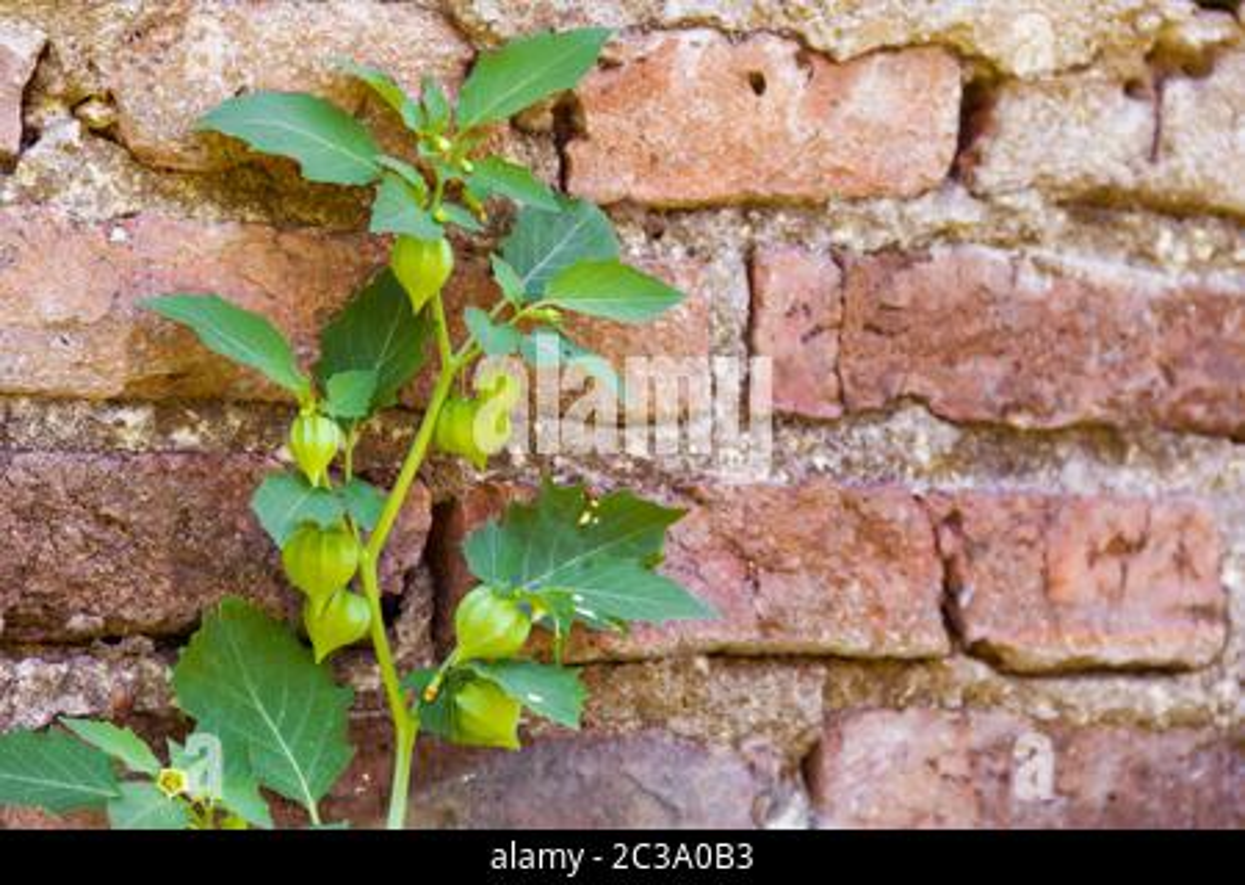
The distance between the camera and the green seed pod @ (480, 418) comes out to 1.2 m.
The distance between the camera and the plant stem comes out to 1.2 m.
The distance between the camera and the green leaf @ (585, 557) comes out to 1.2 m.
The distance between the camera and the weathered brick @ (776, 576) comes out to 1.3 m.
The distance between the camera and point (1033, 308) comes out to 1.4 m.
